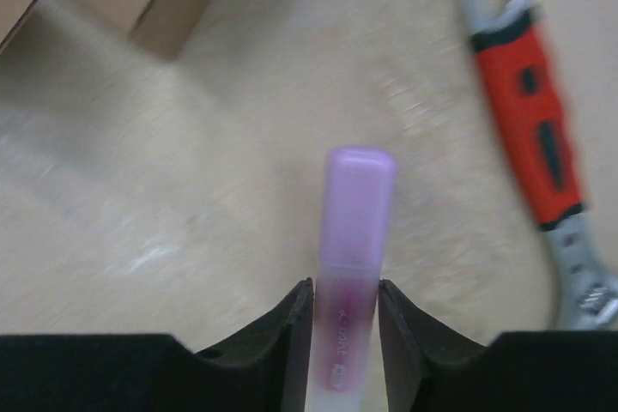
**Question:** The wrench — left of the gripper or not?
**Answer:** No

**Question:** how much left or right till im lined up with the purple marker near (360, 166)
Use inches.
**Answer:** right: 0.2

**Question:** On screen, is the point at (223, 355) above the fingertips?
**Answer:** No

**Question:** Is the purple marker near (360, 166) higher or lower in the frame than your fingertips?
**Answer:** Higher

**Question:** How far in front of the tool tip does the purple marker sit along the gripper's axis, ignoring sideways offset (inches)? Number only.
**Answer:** 0.4

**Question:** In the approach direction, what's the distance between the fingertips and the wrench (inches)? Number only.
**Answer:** 1.3

